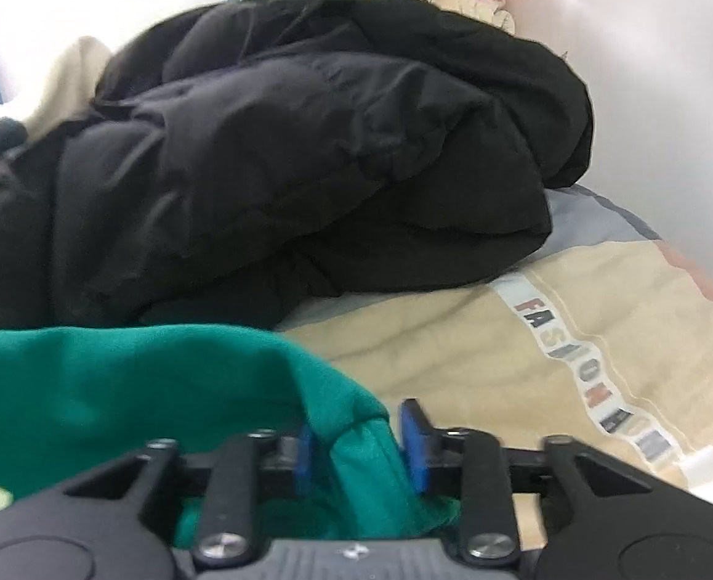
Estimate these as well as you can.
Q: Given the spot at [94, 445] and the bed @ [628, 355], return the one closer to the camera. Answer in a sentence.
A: It looks like the spot at [94, 445] is nearer.
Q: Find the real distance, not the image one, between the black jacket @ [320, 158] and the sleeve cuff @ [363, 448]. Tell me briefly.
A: Looks like 0.141 m.
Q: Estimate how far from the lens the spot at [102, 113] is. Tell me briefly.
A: Approximately 0.225 m.
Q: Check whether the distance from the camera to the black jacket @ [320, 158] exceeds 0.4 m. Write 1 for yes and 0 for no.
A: 0
